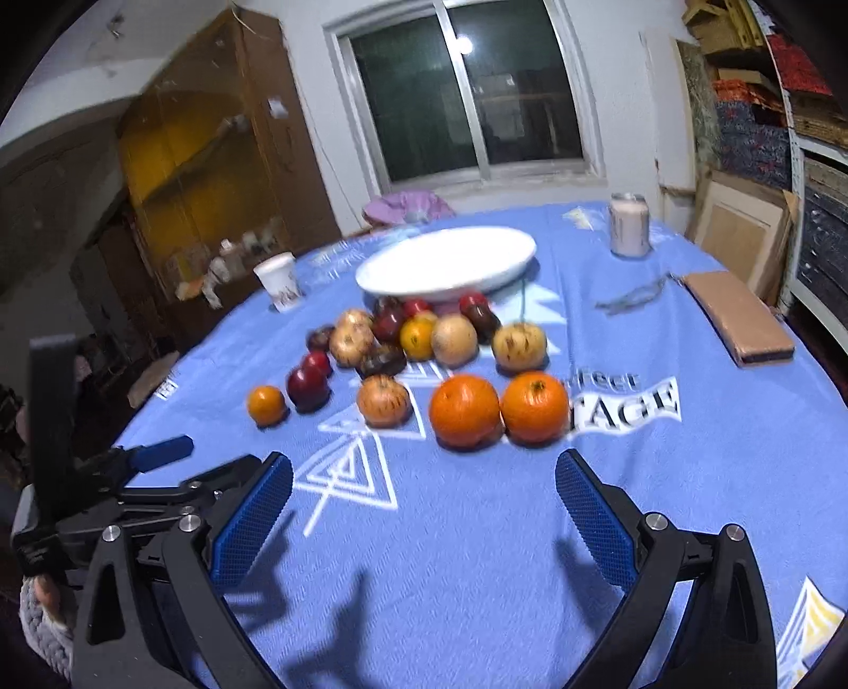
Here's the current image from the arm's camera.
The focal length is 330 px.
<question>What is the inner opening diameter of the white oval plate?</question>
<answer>24.6 centimeters</answer>
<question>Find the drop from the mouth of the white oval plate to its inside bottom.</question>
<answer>3.1 centimeters</answer>
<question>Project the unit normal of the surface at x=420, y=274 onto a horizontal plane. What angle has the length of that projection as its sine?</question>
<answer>3 degrees</answer>
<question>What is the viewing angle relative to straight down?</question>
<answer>59 degrees</answer>
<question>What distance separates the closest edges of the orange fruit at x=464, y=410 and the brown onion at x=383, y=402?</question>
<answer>3.2 centimeters</answer>
